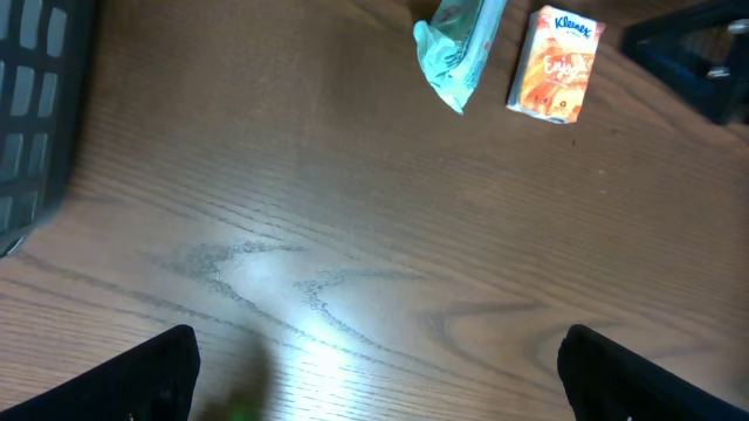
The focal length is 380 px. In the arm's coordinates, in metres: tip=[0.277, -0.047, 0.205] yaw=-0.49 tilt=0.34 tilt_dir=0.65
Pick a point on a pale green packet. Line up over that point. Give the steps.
Pale green packet: pixel (457, 36)
Where the gripper would land: (338, 214)
Gap right in the image ≈ 0.082 m
Gap up in the image ≈ 0.131 m
Image right, in the arm's axes = (cos(yaw), sin(yaw)) = (cos(-0.49), sin(-0.49)) = (0.882, -0.471)
Image up, in the arm's axes = (-sin(yaw), cos(yaw)) = (0.471, 0.882)
Move = gap right · image right + gap up · image up = 0.082 · (0.882, -0.471) + 0.131 · (0.471, 0.882) = (0.134, 0.077) m
New position = tip + move = (0.277, -0.047) + (0.134, 0.077) = (0.411, 0.030) m
Distance to move = √(0.134² + 0.077²) = 0.155 m
Lined up already (within 0.02 m)? 0.155 ≥ 0.02, so no
